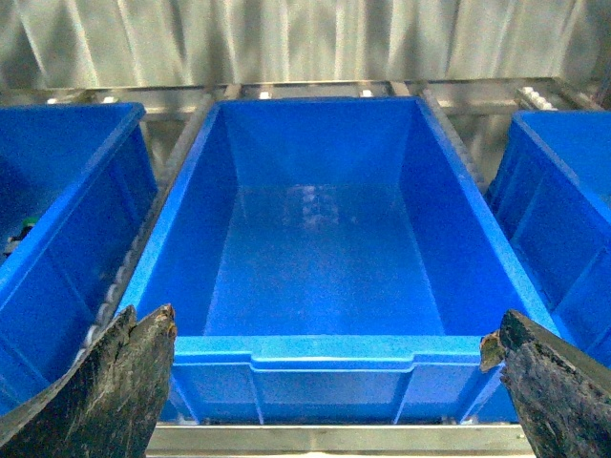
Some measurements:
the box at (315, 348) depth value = 29.6 centimetres
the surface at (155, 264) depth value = 37.0 centimetres
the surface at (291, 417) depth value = 40.1 centimetres
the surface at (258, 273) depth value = 59.2 centimetres
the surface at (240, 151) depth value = 73.5 centimetres
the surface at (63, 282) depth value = 43.2 centimetres
